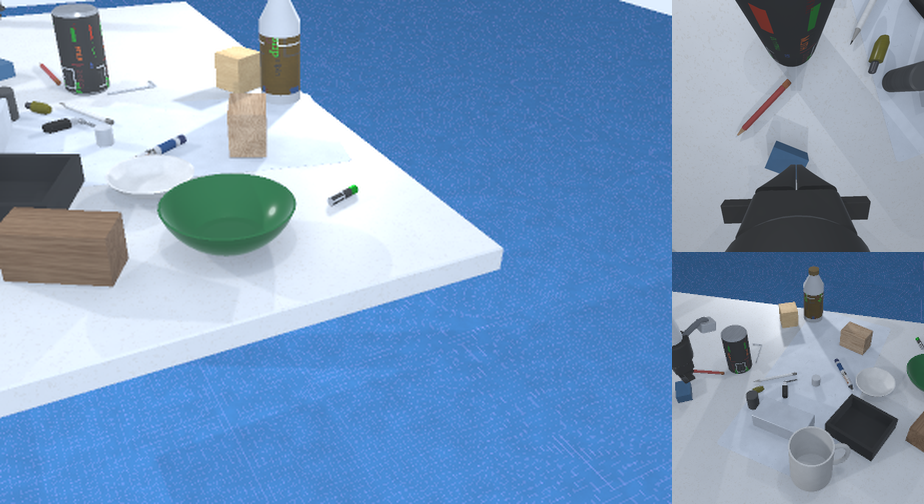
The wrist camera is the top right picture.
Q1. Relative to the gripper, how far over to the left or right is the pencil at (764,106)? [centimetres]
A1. Left by 4.3 cm.

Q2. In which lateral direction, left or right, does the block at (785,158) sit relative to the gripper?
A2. Left.

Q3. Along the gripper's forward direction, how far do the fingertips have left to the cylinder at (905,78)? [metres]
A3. 0.011 m.

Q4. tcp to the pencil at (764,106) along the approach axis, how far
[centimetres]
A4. 4.3 cm.

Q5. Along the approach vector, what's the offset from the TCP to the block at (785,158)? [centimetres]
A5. 2.8 cm.

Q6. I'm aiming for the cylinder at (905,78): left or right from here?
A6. Right.

